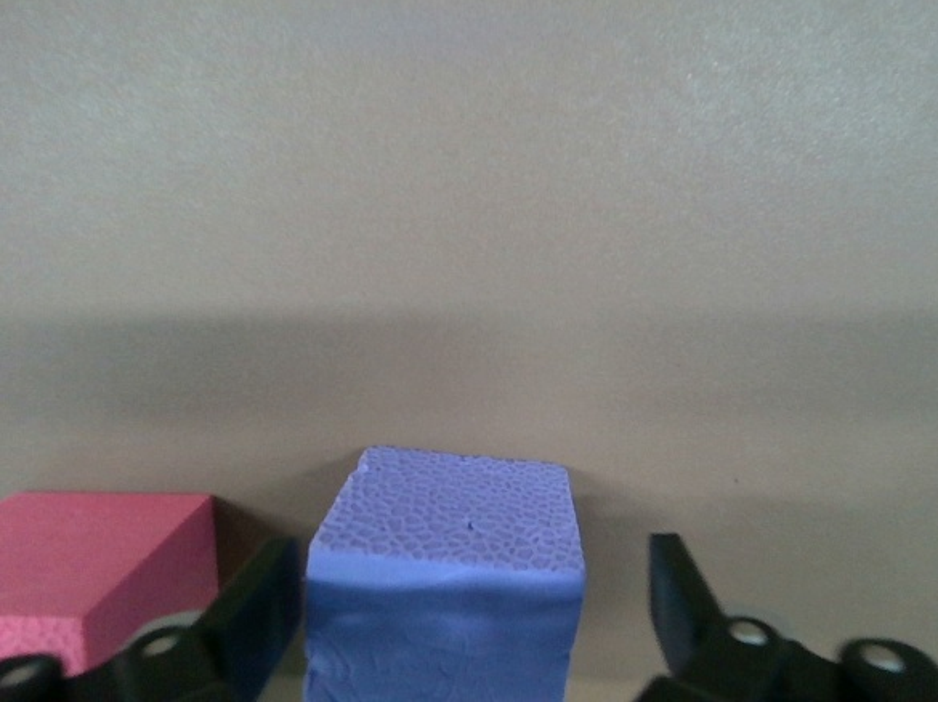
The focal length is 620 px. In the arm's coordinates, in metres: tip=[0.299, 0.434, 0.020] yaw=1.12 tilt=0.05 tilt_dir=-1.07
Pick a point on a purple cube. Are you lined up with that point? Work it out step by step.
Purple cube: pixel (446, 572)
Spot straight below the gripper: (476, 545)
Offset right in the image ~ -0.003 m
Offset up in the image ~ 0.012 m, ignoring height (the point only appears below the landing spot because of the viewpoint)
Image right, in the arm's axes = (cos(yaw), sin(yaw)) = (cos(1.12), sin(1.12)) = (0.436, 0.900)
Image up, in the arm's axes = (-sin(yaw), cos(yaw)) = (-0.900, 0.436)
Move = offset right * image right + offset up * image up = -0.003 * (0.436, 0.900) + 0.012 * (-0.900, 0.436) = (-0.012, 0.003) m
Goal = tip + move = (0.299, 0.434) + (-0.012, 0.003) = (0.287, 0.437) m
Distance to move = sqrt((-0.012)**2 + 0.003**2) = 0.012 m
Lined up (within 0.02 m)? 0.012 < 0.02, so yes
